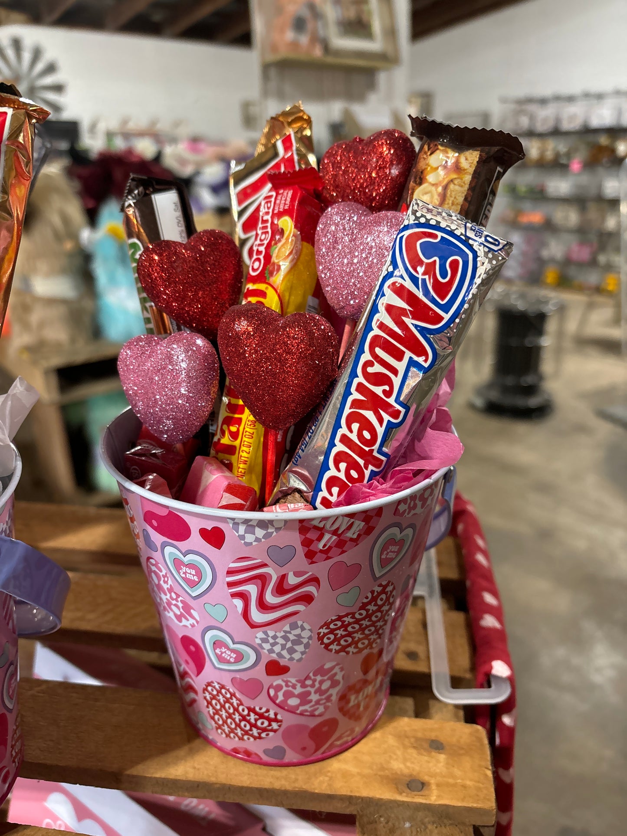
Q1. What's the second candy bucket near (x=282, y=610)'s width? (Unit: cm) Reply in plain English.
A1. The second candy bucket near (x=282, y=610) has a width of 13 centimeters.

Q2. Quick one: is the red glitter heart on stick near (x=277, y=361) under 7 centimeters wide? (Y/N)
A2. Y

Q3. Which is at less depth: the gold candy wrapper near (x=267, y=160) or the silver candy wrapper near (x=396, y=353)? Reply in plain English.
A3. Of the two, the gold candy wrapper near (x=267, y=160) and the silver candy wrapper near (x=396, y=353), the one nearest the camera is the silver candy wrapper.

